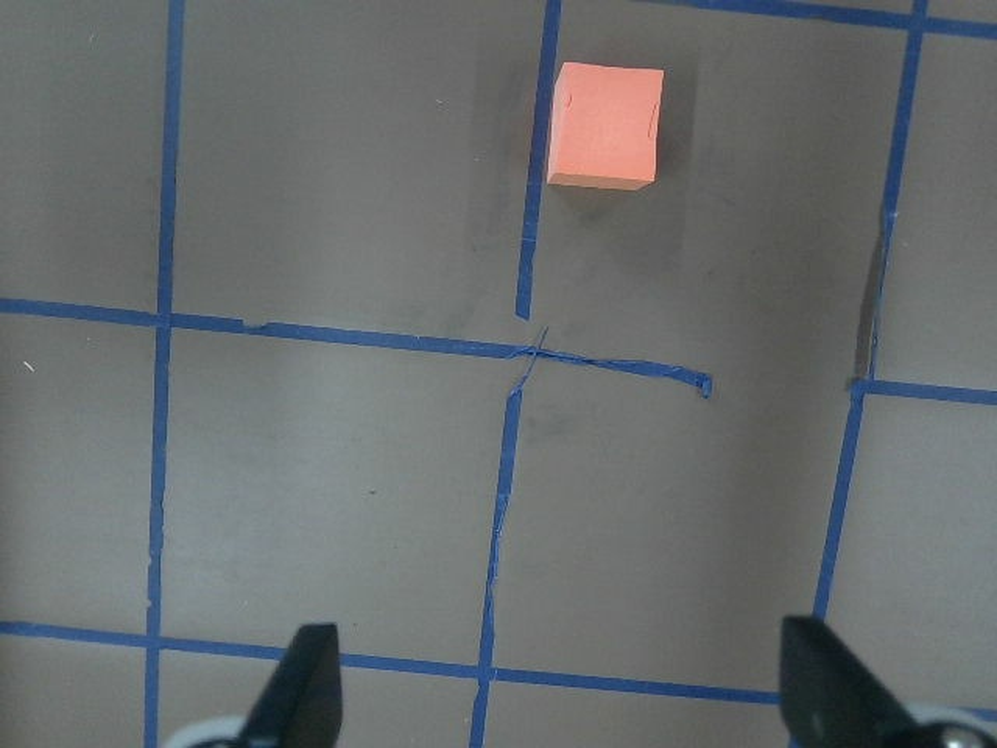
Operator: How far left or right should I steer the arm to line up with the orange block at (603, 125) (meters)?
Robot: It comes to 0.046 meters right.
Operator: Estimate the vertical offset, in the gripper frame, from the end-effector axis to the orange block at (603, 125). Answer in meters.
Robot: Go 0.172 meters up.
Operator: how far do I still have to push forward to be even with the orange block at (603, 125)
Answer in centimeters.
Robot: The orange block at (603, 125): 28.2 centimeters.
